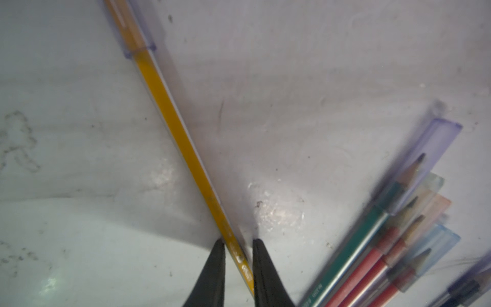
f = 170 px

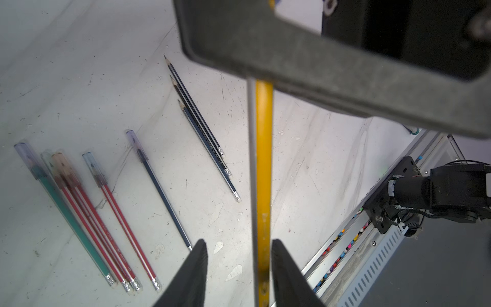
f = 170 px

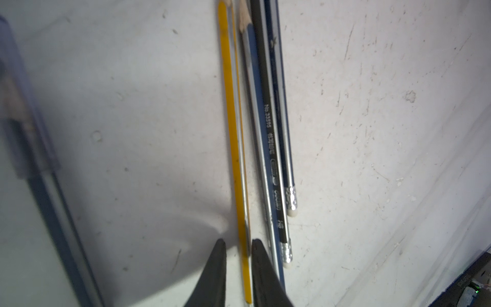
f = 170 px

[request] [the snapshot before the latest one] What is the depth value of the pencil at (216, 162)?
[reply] Roughly 28.4 centimetres.
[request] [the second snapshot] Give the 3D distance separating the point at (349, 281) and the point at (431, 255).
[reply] Roughly 26.1 centimetres.
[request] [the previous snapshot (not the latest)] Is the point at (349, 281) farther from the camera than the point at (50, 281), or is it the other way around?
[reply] The point at (349, 281).
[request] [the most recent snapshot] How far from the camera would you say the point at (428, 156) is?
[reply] Roughly 17.1 centimetres.
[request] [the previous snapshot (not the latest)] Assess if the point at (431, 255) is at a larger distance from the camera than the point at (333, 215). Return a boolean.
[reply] True
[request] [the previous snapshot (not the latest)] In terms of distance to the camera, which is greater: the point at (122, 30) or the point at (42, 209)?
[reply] The point at (122, 30).
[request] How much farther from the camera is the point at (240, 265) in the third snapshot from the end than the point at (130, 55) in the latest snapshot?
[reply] 2.4 centimetres.
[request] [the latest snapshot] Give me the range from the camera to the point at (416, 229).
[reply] Roughly 18.9 centimetres.
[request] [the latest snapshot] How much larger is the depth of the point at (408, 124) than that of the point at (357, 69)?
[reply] Roughly 3.3 centimetres.
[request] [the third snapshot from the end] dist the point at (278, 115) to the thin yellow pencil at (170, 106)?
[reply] Roughly 4.0 centimetres.
